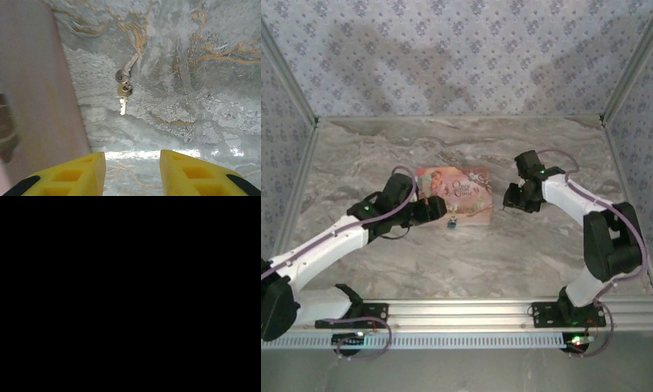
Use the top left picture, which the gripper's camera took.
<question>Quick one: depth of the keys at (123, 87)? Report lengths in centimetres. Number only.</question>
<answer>14.8</answer>
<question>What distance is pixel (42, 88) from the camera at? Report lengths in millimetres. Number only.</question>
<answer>124</answer>
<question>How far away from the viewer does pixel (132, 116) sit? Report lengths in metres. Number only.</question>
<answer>0.152</answer>
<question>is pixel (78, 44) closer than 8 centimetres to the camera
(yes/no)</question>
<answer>No</answer>
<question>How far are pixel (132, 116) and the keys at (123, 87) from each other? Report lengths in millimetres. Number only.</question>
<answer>29</answer>
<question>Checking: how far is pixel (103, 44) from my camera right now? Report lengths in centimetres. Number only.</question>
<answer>14.4</answer>
